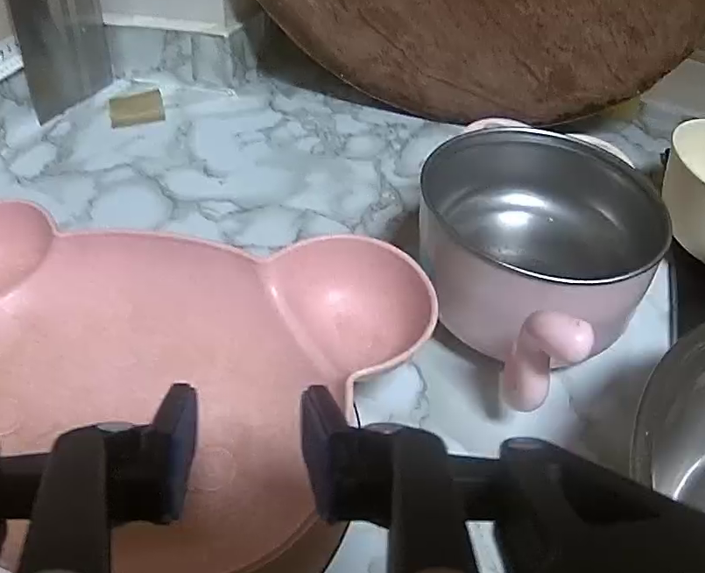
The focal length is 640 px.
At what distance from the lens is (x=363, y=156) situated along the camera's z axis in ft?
1.506

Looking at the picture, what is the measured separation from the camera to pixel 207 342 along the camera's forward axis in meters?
0.274

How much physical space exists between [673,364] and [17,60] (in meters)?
0.502

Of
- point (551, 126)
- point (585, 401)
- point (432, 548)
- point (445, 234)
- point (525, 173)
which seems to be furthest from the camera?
point (551, 126)

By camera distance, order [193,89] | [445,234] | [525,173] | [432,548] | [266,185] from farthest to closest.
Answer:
[193,89] → [266,185] → [525,173] → [445,234] → [432,548]

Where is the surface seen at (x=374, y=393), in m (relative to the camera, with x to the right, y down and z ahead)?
(0.011, 0.050, 0.304)

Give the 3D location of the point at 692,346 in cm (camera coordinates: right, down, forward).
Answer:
(14.2, 2.6, 24.4)

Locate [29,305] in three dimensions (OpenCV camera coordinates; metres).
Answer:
(-0.151, 0.010, 0.281)

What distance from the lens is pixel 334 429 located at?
0.353ft

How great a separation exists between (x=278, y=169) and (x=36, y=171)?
182 mm

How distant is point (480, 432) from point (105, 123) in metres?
0.383

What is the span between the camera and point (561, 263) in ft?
1.103

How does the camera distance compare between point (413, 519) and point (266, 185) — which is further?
point (266, 185)

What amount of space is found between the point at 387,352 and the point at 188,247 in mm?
99

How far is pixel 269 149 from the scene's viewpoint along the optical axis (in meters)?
0.465

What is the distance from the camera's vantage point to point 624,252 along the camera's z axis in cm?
31.2

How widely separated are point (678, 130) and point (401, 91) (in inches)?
8.48

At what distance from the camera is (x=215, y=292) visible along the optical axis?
0.915 feet

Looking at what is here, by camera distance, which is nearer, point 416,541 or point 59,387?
point 416,541

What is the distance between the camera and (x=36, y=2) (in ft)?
1.455

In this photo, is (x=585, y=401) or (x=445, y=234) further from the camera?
(x=585, y=401)

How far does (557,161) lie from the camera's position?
345mm

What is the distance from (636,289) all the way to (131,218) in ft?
0.980
